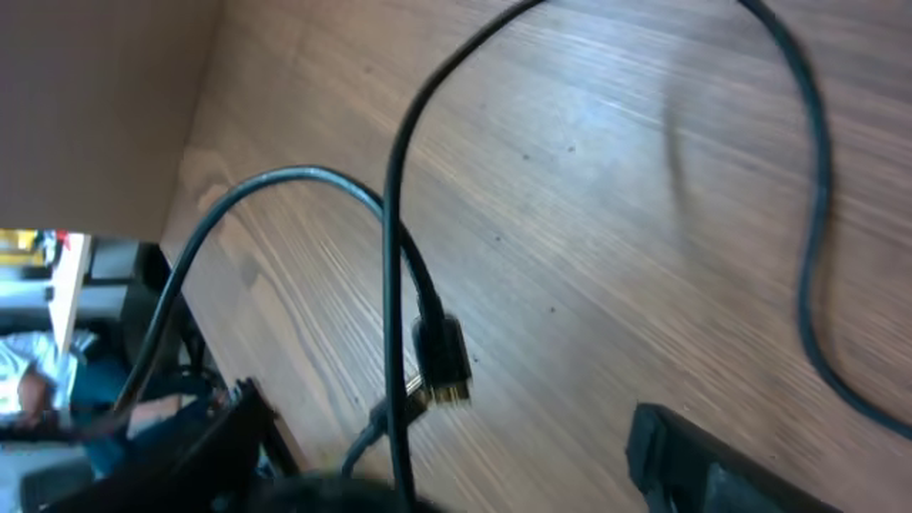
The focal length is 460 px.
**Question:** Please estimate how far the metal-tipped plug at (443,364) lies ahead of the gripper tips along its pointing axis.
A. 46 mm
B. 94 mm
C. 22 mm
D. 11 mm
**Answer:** A. 46 mm

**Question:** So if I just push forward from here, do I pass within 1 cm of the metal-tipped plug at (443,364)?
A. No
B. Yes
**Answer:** A. No

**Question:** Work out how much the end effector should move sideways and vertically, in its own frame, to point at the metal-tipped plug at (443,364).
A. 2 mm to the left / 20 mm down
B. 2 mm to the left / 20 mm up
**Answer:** A. 2 mm to the left / 20 mm down

